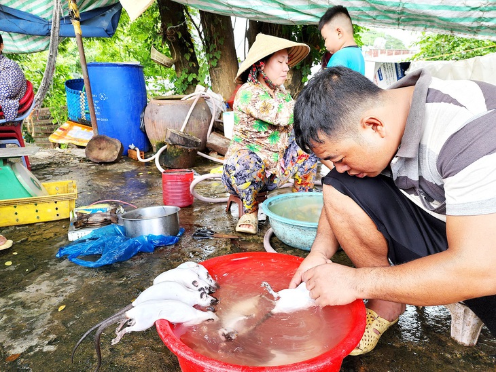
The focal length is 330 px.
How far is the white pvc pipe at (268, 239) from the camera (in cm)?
252.5
